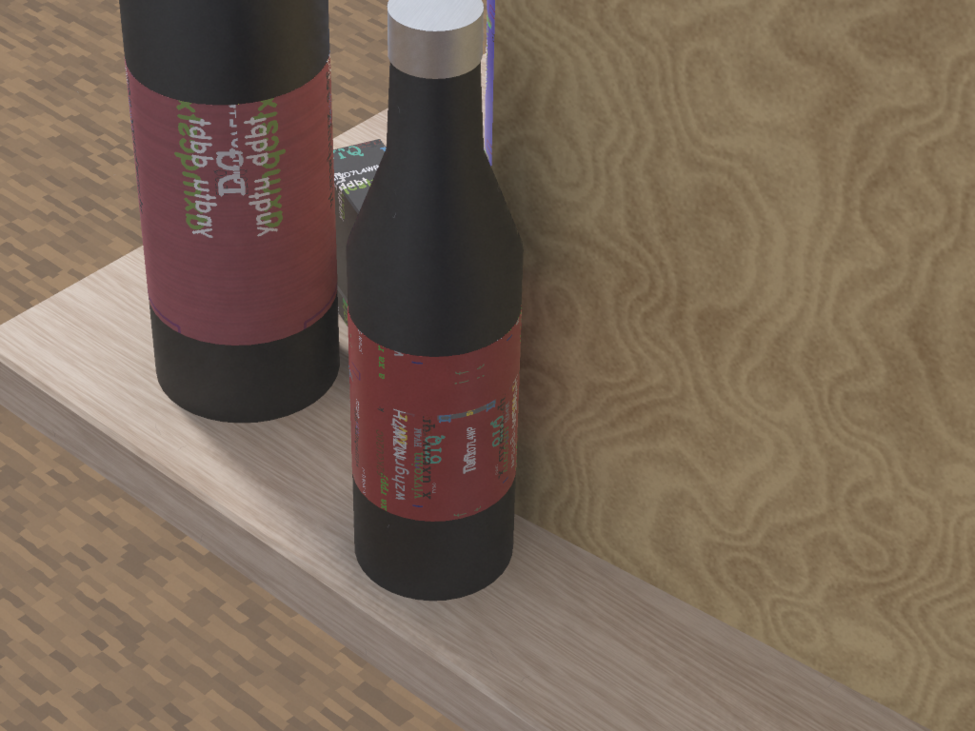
pixel (743,9) distance to camera ... 65.6 cm
the bottle at (434,324) camera range ... 72.8 cm
Euclidean the bottle at (434,324)–pixel (478,36) ... 9.9 cm
deeper of pixel (130,220) and pixel (478,36) ... pixel (130,220)
Euclidean pixel (819,469)–pixel (130,220) ... 159.7 cm
